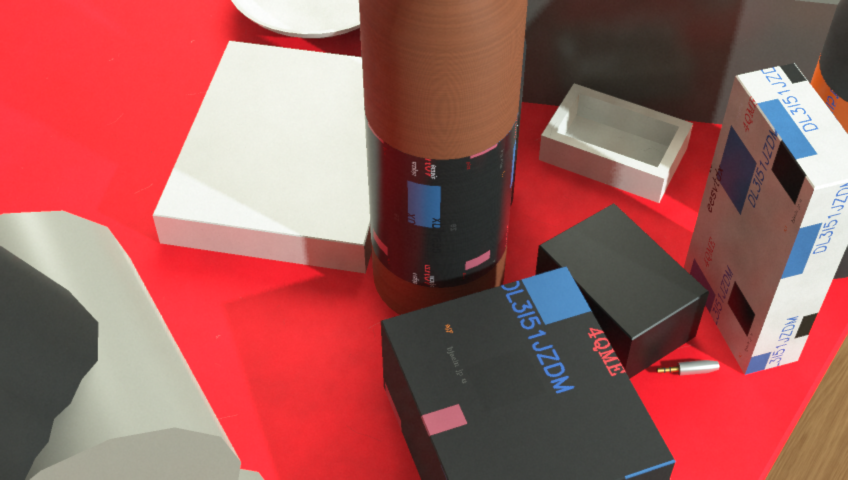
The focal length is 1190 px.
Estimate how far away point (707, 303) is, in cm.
77.5
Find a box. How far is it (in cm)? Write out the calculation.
Position in the image: (628, 286)
Edges: (571, 227), (679, 346)
Size in the image = √((679 − 571)² + (346 − 227)²) = 161 px
True size ≈ 10.1 cm
Distance from the camera = focal length × true size / size in the image = 1190 × 10.1 / 161 = 74.7 cm
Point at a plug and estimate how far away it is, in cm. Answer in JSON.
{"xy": [691, 367], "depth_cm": 74.0}
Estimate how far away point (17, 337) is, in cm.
29.9
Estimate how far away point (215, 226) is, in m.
0.79
